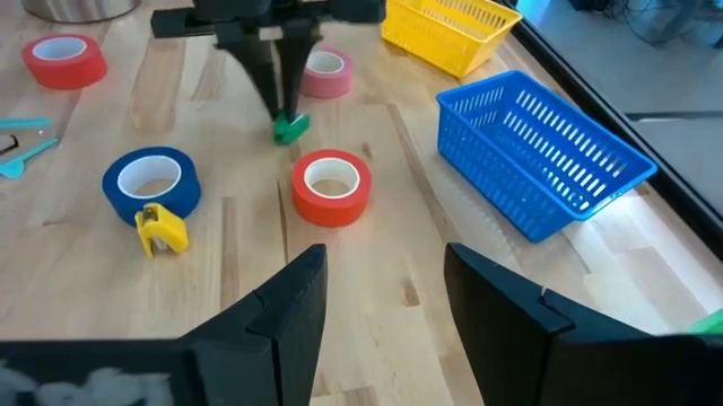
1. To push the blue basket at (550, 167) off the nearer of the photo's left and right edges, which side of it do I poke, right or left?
left
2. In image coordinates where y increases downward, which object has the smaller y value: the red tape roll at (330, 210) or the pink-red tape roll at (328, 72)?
the pink-red tape roll
